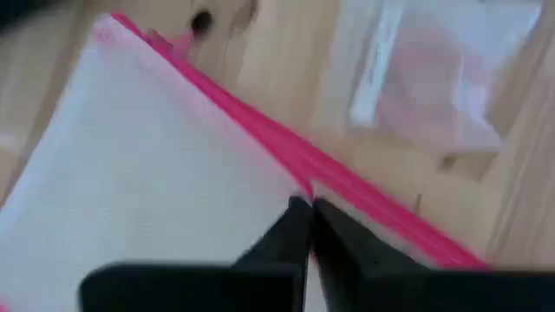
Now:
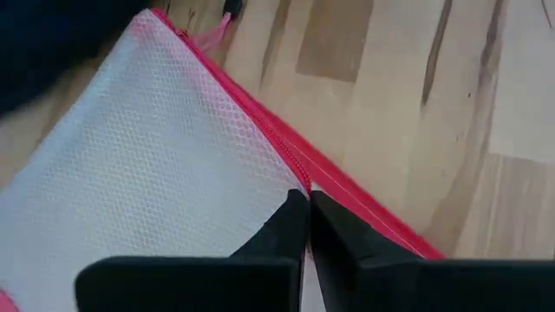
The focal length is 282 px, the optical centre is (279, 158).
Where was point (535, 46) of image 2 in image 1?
out of view
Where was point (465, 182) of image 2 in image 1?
[503, 102]
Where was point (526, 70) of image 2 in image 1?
out of view
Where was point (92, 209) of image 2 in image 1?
[114, 111]
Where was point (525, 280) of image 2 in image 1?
on the gripper
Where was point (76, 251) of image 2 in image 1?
[100, 152]
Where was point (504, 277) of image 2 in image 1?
on the gripper
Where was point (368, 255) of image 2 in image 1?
on the gripper
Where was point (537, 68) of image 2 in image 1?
out of view
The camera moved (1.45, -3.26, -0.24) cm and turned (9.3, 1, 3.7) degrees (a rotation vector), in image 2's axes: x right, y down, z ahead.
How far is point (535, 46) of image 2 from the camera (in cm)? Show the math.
In image 1: out of view, so can't triangulate
Estimated depth ≈ 20.7 cm
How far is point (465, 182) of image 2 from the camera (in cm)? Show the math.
In image 1: (503, 102)
Lens distortion: small
With the camera's turn undone = (503, 102) rotated by (-9.3, -1, -3.7) degrees = (488, 135)
Parallax in y = 135 - 182 = -47 px
Pixels from centre = 135 - 158 = -23 px
Depth = (focal length * move down - pixels from centre * move ahead) / parallax = (282 * (-3.26) - (-23) * (-0.24)) / (-47) = (-919.32 - 5.52) / (-47) = -924.84 / (-47) = 19.7 cm
